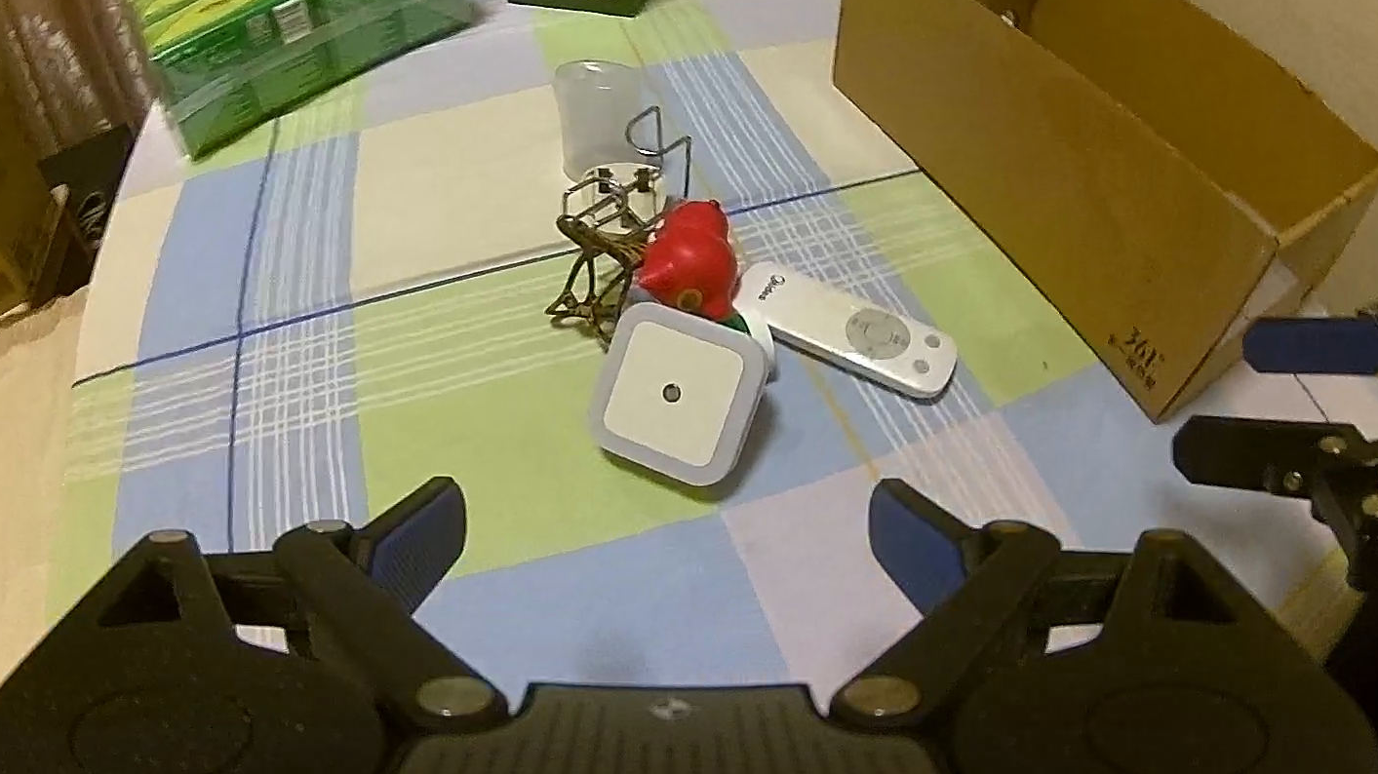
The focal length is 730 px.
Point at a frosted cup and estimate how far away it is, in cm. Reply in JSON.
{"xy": [604, 97], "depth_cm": 39.9}
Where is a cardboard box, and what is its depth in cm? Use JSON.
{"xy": [1167, 185], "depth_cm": 27.1}
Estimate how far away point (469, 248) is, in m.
0.41
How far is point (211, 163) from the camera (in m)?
0.47
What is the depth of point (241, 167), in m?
0.46
